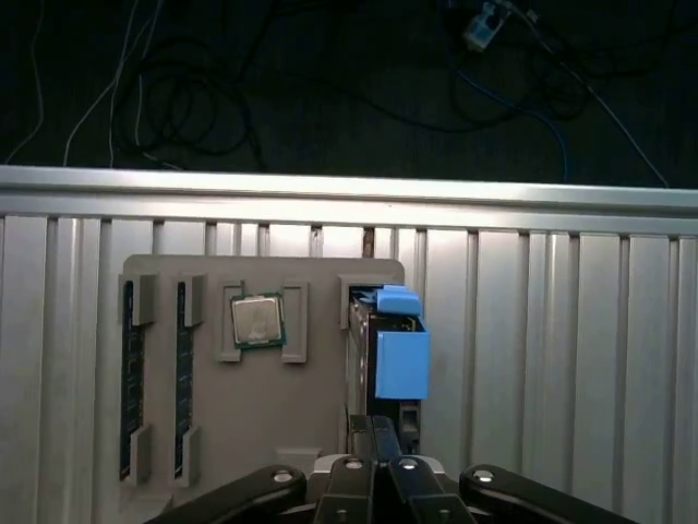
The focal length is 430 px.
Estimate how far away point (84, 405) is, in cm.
32.3
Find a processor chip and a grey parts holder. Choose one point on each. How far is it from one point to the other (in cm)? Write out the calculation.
Processor chip: pixel (257, 313), depth ≈ 30.6 cm
Grey parts holder: pixel (267, 404), depth ≈ 31.9 cm
Offset across the image ≈ 6.9 cm
Depth offset = 31.9 - 30.6 = 1.3 cm
Distance = √(offset across the image² + depth offset²) = √(6.9² + 1.3²) = 7.0 cm
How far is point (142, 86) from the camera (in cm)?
116.0
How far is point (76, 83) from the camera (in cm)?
116.6
